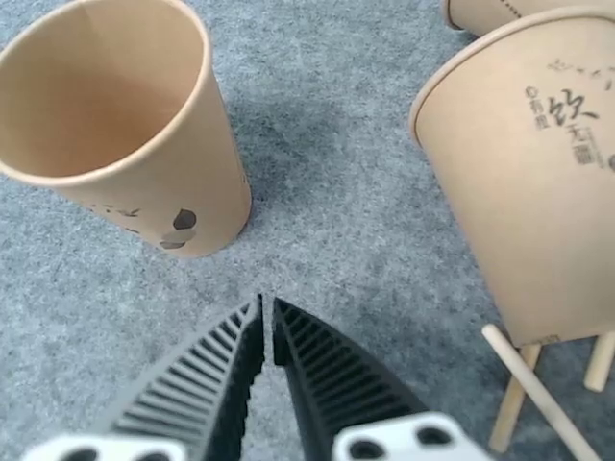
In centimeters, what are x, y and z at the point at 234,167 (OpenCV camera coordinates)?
(-2.4, -2.2, 14.9)

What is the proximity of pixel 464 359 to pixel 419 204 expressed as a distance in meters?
0.06

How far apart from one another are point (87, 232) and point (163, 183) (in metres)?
0.09

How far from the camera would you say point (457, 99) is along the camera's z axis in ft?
0.41

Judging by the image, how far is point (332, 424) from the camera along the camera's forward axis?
0.261ft

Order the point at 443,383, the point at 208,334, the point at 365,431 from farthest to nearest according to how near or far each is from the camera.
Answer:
the point at 443,383 → the point at 208,334 → the point at 365,431

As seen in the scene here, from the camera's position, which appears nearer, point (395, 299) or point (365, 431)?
point (365, 431)

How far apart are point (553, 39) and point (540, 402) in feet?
0.33

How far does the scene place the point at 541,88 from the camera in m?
0.11

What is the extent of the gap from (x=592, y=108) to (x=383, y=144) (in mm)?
79

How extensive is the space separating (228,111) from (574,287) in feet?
0.49

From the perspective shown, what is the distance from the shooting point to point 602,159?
0.338ft

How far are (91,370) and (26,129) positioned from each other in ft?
0.29

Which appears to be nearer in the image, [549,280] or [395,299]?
[549,280]

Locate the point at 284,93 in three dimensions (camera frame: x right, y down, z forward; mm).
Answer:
(-9, -61, 191)

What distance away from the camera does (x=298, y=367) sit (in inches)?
3.74

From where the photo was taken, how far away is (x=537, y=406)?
131mm

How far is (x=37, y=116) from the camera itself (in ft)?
0.43

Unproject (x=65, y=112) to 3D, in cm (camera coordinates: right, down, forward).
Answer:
(-7.7, -3.9, 14.0)

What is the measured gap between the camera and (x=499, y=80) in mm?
115

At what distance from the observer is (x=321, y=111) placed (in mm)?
184

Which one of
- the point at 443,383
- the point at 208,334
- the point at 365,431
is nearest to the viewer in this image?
the point at 365,431
